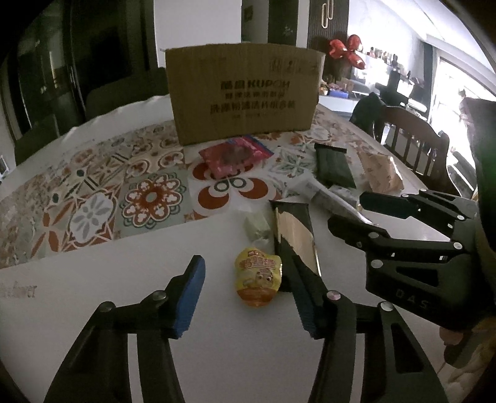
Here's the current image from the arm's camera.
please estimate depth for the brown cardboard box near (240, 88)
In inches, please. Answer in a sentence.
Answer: The distance between the lens and the brown cardboard box near (240, 88) is 8.7 in.
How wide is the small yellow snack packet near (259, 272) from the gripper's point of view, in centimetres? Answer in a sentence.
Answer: Width-wise, the small yellow snack packet near (259, 272) comes in at 3.1 cm.
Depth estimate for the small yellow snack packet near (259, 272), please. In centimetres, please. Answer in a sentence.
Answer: Relative to the camera, the small yellow snack packet near (259, 272) sits at a depth of 12.5 cm.
